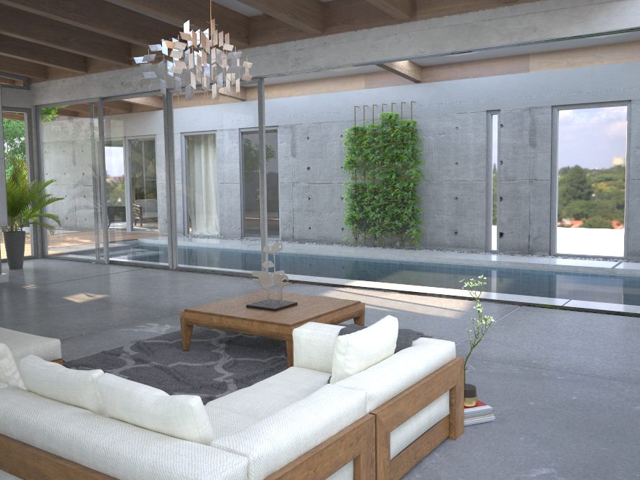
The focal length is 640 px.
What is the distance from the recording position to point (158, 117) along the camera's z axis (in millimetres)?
9753

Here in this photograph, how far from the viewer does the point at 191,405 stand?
7.00 feet

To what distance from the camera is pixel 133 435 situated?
218 centimetres

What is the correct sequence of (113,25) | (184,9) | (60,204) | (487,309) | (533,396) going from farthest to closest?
1. (60,204)
2. (113,25)
3. (184,9)
4. (487,309)
5. (533,396)

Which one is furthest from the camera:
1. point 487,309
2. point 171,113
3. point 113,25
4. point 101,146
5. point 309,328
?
point 101,146

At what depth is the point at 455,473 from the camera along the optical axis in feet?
9.93

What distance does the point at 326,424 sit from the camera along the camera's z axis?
240 centimetres

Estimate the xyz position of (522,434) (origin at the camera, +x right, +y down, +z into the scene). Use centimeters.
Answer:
(109, 104, 348)

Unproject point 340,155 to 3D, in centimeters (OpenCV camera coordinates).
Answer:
(42, -169, 1283)

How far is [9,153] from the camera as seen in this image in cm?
1105

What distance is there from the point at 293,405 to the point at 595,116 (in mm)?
9342

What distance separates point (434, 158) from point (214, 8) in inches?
210

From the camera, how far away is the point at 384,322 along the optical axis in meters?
3.23

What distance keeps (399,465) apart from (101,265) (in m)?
8.49

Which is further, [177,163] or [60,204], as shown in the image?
[60,204]

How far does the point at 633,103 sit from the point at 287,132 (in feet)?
21.7

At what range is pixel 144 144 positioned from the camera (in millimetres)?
9988

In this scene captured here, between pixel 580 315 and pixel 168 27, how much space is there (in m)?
6.41

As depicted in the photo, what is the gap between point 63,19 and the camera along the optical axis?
7.47 m

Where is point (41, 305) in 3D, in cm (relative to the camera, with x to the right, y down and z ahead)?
(-313, 73, 718)

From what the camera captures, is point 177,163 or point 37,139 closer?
point 177,163

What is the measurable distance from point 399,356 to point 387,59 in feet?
16.6

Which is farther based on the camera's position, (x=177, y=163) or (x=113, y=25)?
(x=177, y=163)
